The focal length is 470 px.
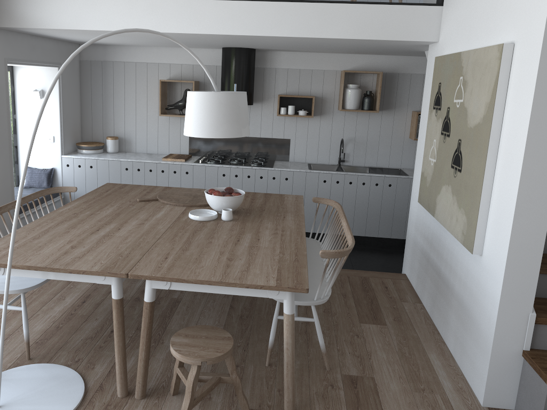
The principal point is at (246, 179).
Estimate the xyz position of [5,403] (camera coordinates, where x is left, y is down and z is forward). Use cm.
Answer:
(128, 120, 252)

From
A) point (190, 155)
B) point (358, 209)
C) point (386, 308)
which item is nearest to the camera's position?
point (386, 308)

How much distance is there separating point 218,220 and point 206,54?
10.7ft

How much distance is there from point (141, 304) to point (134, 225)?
0.81m

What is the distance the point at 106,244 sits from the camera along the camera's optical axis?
9.37 ft

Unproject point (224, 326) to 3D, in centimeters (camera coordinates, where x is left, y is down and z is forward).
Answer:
(15, 107, 343)

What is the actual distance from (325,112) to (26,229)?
13.2ft

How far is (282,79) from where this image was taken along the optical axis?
6020mm

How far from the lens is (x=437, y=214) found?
3.52 m

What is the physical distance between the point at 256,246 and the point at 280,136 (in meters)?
3.40

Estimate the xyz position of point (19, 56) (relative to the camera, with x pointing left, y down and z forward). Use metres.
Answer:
(2.35, -1.28, 4.89)

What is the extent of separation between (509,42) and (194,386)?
2487 mm

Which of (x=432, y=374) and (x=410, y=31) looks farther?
(x=410, y=31)

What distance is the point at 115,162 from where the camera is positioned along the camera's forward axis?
19.3ft

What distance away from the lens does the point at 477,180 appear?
2.82 meters

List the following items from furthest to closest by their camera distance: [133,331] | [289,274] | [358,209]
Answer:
1. [358,209]
2. [133,331]
3. [289,274]

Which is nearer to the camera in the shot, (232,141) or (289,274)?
(289,274)

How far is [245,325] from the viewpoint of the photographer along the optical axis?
3.46 m

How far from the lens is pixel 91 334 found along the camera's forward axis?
326 cm

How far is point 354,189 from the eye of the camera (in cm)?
563

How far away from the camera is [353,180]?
18.4ft

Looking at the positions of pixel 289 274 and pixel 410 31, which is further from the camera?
pixel 410 31

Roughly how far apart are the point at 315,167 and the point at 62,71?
4126 millimetres
